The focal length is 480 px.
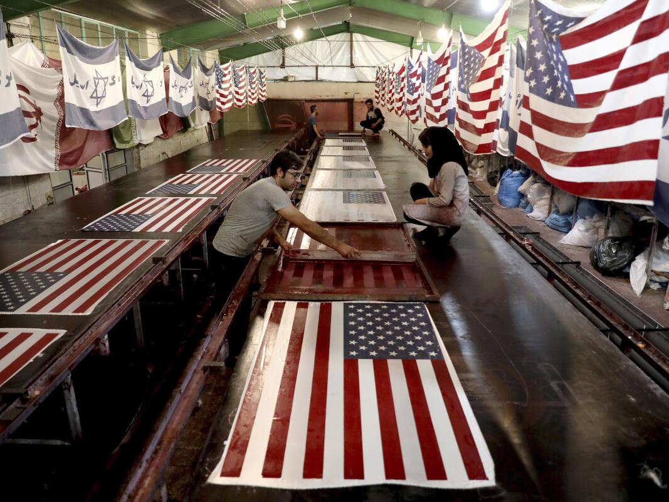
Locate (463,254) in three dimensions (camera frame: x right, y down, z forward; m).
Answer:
(1.26, 0.03, 4.71)

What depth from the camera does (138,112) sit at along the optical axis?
9.06 metres

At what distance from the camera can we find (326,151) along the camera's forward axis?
41.1 ft

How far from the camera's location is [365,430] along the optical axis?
83.7 inches

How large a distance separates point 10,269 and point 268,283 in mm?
2692

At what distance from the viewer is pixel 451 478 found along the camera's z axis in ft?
6.08

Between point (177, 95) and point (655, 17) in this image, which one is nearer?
point (655, 17)

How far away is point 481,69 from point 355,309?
381 centimetres

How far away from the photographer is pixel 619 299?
4998 millimetres

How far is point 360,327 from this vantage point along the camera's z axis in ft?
10.1

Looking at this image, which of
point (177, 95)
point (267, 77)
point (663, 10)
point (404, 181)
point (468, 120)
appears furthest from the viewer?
point (267, 77)

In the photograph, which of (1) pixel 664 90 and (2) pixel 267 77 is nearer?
(1) pixel 664 90

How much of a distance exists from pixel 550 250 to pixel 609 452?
525 centimetres

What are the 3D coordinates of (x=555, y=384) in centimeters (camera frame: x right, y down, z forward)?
(115, 69, 250)

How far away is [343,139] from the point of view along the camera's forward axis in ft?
51.8

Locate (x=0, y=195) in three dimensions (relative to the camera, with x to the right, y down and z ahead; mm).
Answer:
(-5161, -859, 7508)

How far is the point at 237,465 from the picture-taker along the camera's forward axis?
1924mm

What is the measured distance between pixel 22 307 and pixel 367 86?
69.6 feet

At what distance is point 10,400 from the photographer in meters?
2.57

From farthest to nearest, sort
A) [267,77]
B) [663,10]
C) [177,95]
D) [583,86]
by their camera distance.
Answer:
1. [267,77]
2. [177,95]
3. [583,86]
4. [663,10]

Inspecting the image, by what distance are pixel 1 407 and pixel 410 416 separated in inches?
83.2

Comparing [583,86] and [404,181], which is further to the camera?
[404,181]

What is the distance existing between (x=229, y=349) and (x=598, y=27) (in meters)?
3.21
